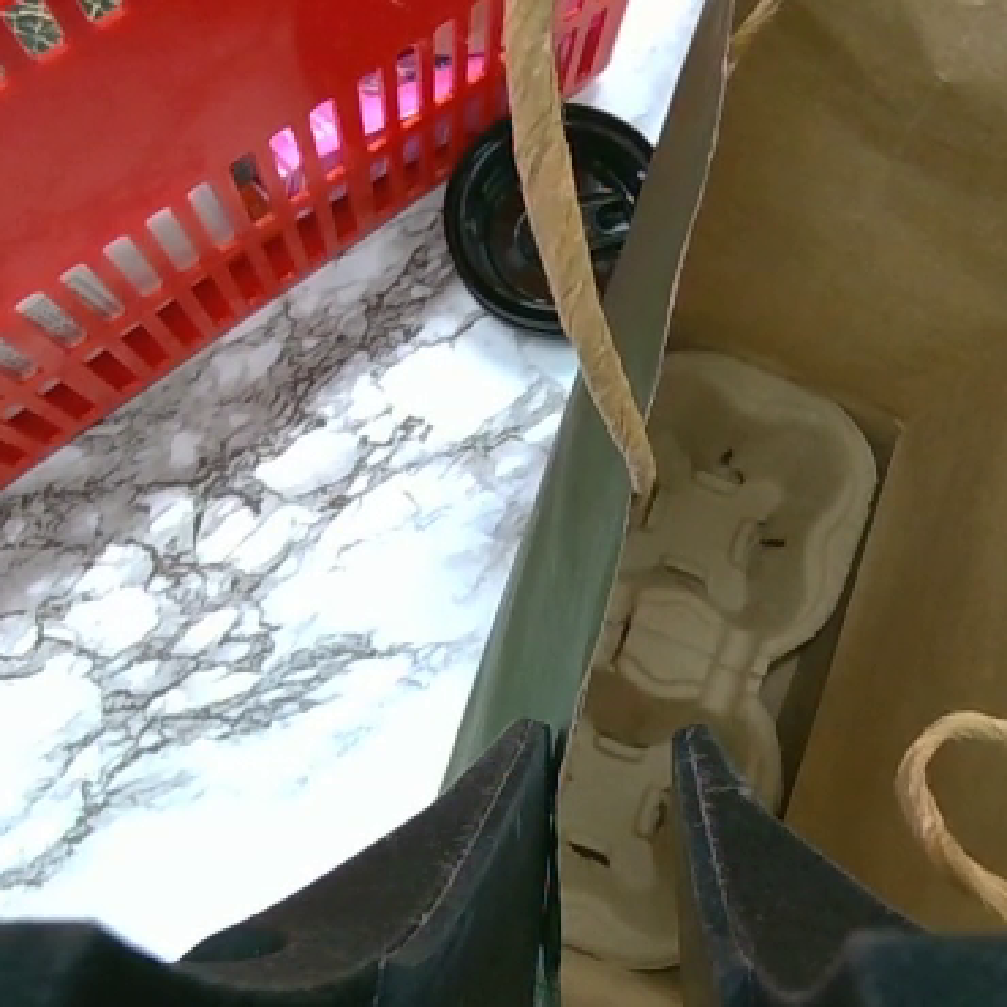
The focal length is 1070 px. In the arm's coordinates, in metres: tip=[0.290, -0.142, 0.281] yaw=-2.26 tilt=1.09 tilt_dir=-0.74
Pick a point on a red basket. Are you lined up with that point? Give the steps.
Red basket: pixel (4, 265)
Going straight down, the gripper lands at: (566, 807)
Error right in the picture ~ -0.159 m
Error up in the picture ~ 0.140 m
Picture right, in the arm's axes = (cos(yaw), sin(yaw)) = (cos(-2.26), sin(-2.26)) = (-0.636, -0.772)
Picture up, in the arm's axes = (-sin(yaw), cos(yaw)) = (0.772, -0.636)
Move = error right * picture right + error up * picture up = -0.159 * (-0.636, -0.772) + 0.140 * (0.772, -0.636) = (0.209, 0.034) m
Goal = tip + move = (0.290, -0.142) + (0.209, 0.034) = (0.499, -0.108) m
Length of the move = sqrt(0.209**2 + 0.034**2) = 0.212 m
Lined up (within 0.02 m)? 0.212 >= 0.02, so no
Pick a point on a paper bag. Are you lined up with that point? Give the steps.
Paper bag: pixel (940, 298)
Going straight down, the gripper lands at: (566, 807)
Error right in the picture ~ 0.099 m
Error up in the picture ~ 0.136 m
Picture right, in the arm's axes = (cos(yaw), sin(yaw)) = (cos(-2.26), sin(-2.26)) = (-0.636, -0.772)
Picture up, in the arm's axes = (-sin(yaw), cos(yaw)) = (0.772, -0.636)
Move = error right * picture right + error up * picture up = 0.099 * (-0.636, -0.772) + 0.136 * (0.772, -0.636) = (0.042, -0.163) m
Goal = tip + move = (0.290, -0.142) + (0.042, -0.163) = (0.332, -0.305) m
Length of the move = sqrt(0.042**2 + (-0.163)**2) = 0.168 m
Lined up (within 0.02 m)? 0.168 >= 0.02, so no
